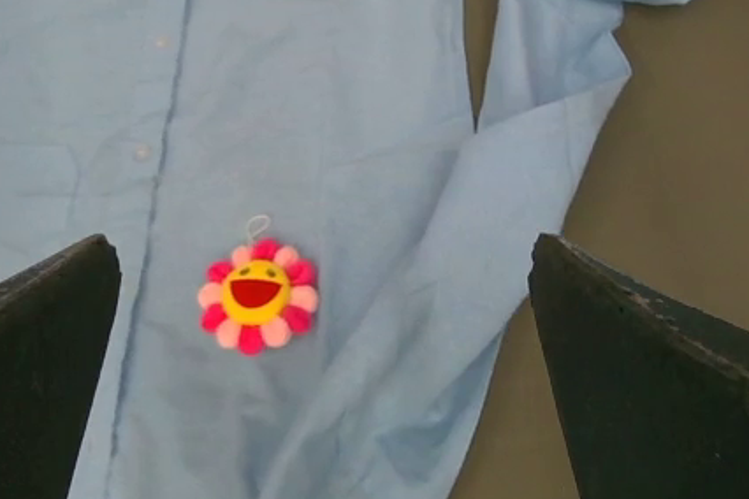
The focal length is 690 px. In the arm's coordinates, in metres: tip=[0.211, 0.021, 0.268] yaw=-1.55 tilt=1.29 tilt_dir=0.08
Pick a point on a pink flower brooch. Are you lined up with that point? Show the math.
Pink flower brooch: pixel (259, 299)
Where the gripper would land if lowered straight down: (408, 364)
Gap right in the picture ~ -0.084 m
Gap up in the picture ~ 0.038 m
Picture right, in the arm's axes = (cos(yaw), sin(yaw)) = (cos(-1.55), sin(-1.55)) = (0.021, -1.000)
Picture up, in the arm's axes = (-sin(yaw), cos(yaw)) = (1.000, 0.021)
Move = gap right * picture right + gap up * picture up = -0.084 * (0.021, -1.000) + 0.038 * (1.000, 0.021) = (0.036, 0.085) m
Goal = tip + move = (0.211, 0.021) + (0.036, 0.085) = (0.247, 0.106) m
Distance to move = sqrt(0.036**2 + 0.085**2) = 0.092 m
Lined up (within 0.02 m)? 0.092 >= 0.02, so no
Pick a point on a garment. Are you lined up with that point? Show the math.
Garment: pixel (169, 23)
Where the gripper would land if lowered straight down: (408, 364)
Gap right in the picture ~ -0.163 m
Gap up in the picture ~ 0.239 m
Picture right, in the arm's axes = (cos(yaw), sin(yaw)) = (cos(-1.55), sin(-1.55)) = (0.021, -1.000)
Picture up, in the arm's axes = (-sin(yaw), cos(yaw)) = (1.000, 0.021)
Move = gap right * picture right + gap up * picture up = -0.163 * (0.021, -1.000) + 0.239 * (1.000, 0.021) = (0.236, 0.168) m
Goal = tip + move = (0.211, 0.021) + (0.236, 0.168) = (0.447, 0.189) m
Distance to move = sqrt(0.236**2 + 0.168**2) = 0.290 m
Lined up (within 0.02 m)? 0.290 >= 0.02, so no
